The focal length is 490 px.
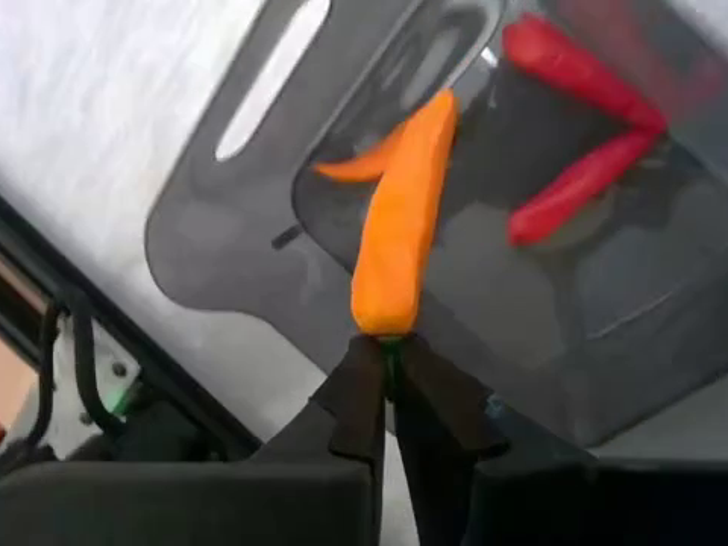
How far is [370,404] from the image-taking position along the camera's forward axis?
0.239 feet

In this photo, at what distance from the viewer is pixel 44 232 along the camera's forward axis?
264 mm

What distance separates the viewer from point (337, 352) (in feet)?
0.78

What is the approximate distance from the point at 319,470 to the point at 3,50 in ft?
0.94

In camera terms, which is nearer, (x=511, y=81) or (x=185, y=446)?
(x=511, y=81)

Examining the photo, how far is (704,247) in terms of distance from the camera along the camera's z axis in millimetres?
176

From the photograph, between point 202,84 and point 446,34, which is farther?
point 202,84

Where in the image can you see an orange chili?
(407,214)

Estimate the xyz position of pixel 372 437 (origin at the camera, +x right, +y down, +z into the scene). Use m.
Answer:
(0.001, 0.021, 0.063)

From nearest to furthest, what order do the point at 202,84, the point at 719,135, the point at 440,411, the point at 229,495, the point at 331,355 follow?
the point at 229,495 → the point at 440,411 → the point at 719,135 → the point at 202,84 → the point at 331,355

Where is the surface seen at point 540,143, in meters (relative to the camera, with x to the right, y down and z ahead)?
(0.063, -0.046, 0.179)

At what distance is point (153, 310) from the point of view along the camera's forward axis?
10.35 inches

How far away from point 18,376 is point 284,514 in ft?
1.16

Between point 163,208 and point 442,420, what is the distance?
0.678ft

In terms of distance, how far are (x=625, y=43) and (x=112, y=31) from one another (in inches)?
7.96

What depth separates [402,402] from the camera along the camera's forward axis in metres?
0.09

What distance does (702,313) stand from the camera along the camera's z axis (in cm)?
18.3

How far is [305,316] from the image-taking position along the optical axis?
235 millimetres
